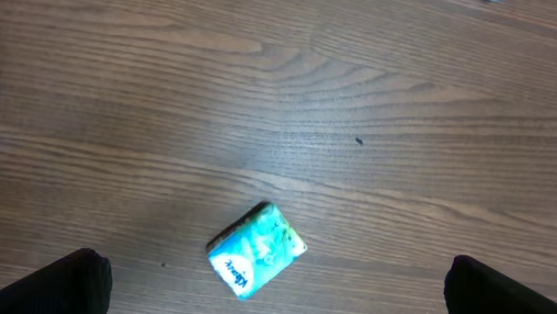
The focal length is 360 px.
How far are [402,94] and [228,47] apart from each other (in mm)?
183

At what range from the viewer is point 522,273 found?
39.4cm

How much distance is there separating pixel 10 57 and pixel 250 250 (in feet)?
0.88

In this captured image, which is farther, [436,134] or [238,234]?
[436,134]

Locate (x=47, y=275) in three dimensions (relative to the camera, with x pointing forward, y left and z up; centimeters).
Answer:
(7.6, 4.9, -2.5)

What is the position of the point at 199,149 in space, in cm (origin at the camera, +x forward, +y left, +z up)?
(33.0, 7.4, 0.7)

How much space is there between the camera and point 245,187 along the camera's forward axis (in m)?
0.34

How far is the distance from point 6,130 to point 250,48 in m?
0.23

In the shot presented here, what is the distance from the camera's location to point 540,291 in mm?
398

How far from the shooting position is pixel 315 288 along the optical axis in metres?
0.35

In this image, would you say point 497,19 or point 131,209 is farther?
point 497,19

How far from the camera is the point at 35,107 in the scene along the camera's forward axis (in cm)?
30.4

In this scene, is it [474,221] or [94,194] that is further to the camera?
[474,221]

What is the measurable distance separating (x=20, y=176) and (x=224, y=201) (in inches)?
6.96

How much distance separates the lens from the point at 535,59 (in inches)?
15.58

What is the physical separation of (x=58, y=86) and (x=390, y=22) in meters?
0.32

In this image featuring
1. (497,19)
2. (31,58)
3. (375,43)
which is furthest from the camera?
(497,19)

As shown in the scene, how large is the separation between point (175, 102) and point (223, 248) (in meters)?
0.14

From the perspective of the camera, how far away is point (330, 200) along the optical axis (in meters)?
0.35

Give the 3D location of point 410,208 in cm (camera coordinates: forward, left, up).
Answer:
(36.9, -13.5, -5.2)

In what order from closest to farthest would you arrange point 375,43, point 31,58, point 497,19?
point 31,58 < point 375,43 < point 497,19

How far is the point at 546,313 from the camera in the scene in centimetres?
6.6

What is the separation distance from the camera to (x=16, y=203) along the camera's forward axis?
303mm
